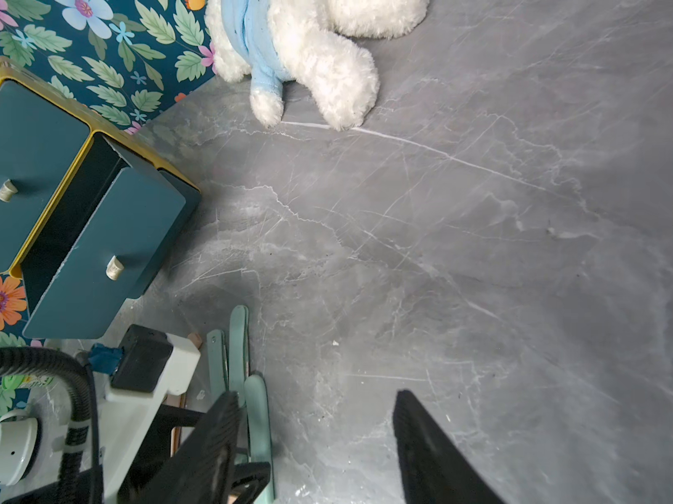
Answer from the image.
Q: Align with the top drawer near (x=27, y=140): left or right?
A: With respect to the fingers, the top drawer near (x=27, y=140) is located on the left.
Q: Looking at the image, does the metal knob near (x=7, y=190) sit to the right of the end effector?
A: Nope
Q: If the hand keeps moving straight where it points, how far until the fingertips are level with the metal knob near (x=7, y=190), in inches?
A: The gripper's remaining advance to be level with the metal knob near (x=7, y=190) is 7.9 inches.
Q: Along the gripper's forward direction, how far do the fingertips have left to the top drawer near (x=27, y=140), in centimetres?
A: The approach depth from the fingertips to the top drawer near (x=27, y=140) is about 22.6 centimetres.
